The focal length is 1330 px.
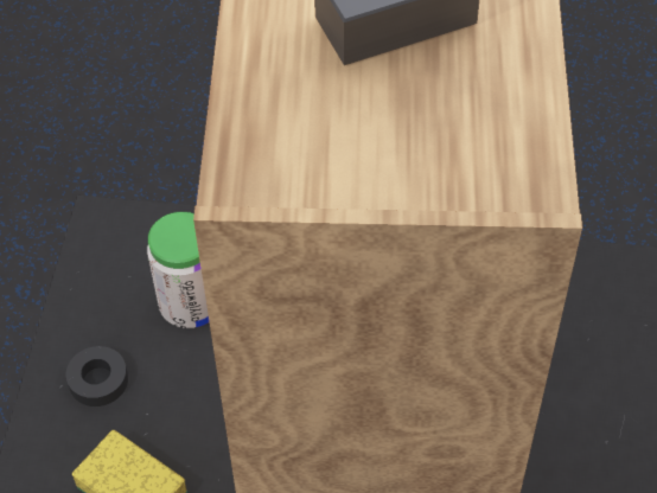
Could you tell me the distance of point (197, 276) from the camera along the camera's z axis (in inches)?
54.91

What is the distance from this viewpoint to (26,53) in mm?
2754

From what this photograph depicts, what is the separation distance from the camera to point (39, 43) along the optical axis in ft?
9.095

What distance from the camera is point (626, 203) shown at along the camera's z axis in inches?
98.53

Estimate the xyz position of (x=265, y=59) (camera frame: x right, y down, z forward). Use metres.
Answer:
(-0.034, -0.099, 0.706)

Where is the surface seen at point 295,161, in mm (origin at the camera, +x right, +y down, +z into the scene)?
(-16, -42, 664)

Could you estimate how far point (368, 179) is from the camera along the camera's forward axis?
2.154 ft

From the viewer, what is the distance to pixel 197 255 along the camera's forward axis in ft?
4.512

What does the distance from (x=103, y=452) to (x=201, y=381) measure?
140 millimetres

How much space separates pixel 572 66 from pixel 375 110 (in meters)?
2.104

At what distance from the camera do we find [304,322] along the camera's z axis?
712mm

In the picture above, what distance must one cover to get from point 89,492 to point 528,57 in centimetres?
80.2

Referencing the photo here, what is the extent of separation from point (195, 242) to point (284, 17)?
680 millimetres

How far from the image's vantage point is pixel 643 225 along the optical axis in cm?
247.1

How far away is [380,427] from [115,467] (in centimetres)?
59.8

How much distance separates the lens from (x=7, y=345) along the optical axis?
2.334m

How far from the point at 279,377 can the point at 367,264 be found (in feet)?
0.403

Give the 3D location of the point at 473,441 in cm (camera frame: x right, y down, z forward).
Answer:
(8.9, 11.9, 81.3)
